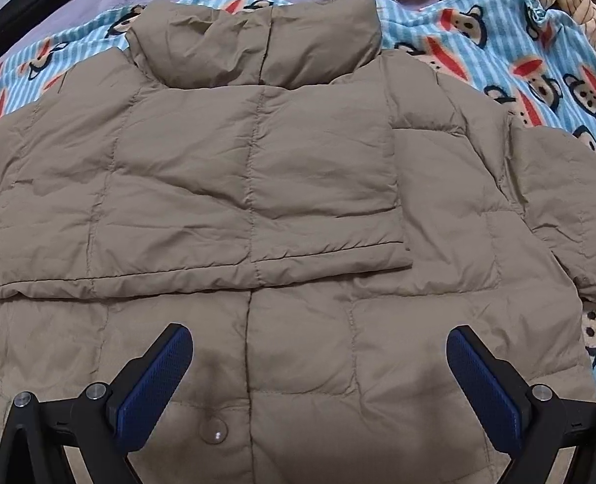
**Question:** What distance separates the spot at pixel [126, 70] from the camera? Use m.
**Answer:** approx. 0.197 meters

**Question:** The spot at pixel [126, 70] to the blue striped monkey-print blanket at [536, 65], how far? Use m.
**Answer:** approx. 0.432 meters

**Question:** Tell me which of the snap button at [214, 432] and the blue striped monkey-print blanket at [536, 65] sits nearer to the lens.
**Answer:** the snap button

